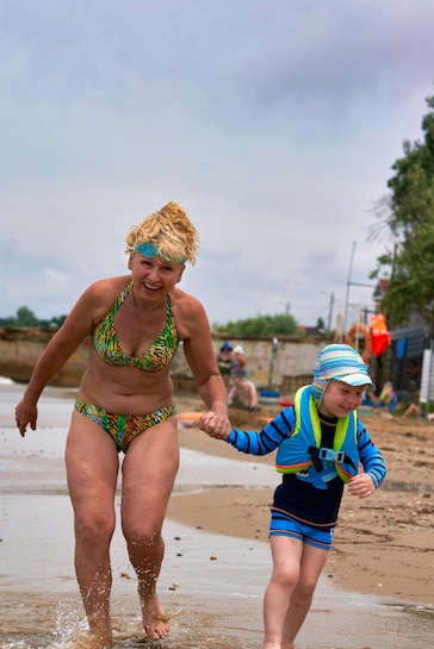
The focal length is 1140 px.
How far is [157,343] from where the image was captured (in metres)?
5.06

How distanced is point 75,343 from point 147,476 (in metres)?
0.71

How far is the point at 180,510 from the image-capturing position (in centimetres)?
924

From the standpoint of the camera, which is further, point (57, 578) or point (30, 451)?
point (30, 451)

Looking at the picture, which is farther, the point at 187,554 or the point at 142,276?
the point at 187,554

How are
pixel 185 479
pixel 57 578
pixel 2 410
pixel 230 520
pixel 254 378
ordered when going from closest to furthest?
1. pixel 57 578
2. pixel 230 520
3. pixel 185 479
4. pixel 2 410
5. pixel 254 378

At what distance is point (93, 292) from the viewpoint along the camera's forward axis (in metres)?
5.07

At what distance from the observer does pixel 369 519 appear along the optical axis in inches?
343

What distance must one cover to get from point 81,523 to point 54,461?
27.6 ft

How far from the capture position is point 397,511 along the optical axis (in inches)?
360

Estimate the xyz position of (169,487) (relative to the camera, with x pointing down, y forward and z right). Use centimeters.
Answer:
(72, 500, -21)

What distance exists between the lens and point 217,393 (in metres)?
5.26

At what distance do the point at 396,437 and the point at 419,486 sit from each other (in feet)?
25.9

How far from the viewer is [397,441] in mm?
18181

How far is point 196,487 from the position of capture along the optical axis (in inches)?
435

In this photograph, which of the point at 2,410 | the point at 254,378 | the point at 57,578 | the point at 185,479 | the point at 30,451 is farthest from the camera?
the point at 254,378

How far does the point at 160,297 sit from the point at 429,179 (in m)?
42.2

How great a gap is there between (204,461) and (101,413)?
29.7 feet

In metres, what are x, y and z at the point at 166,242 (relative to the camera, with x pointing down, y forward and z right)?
(-0.36, 4.92, -0.22)

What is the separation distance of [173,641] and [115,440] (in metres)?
0.97

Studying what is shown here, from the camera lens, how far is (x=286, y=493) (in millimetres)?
4864

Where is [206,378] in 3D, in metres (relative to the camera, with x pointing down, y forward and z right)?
(0.25, 5.36, -0.05)

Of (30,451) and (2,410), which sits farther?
(2,410)
